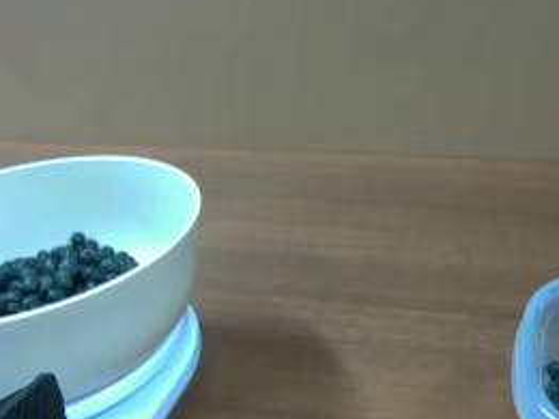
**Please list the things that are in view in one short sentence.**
A white bowl of small dark round items, a light blue object beneath it, part of a blue-rimmed container, and a dark gripper tip are in view.

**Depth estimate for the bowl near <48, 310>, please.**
29.4 centimeters

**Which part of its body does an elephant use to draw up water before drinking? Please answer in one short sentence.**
An elephant uses its trunk to draw up water.

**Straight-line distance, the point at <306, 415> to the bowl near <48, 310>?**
14.3 centimeters

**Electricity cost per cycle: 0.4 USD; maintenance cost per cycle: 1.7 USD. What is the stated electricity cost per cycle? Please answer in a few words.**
0.4 USD per cycle.

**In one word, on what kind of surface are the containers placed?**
Table

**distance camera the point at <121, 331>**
32.4 centimeters

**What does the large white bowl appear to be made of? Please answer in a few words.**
It appears to be plastic.

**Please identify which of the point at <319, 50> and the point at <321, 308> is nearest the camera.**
the point at <321, 308>

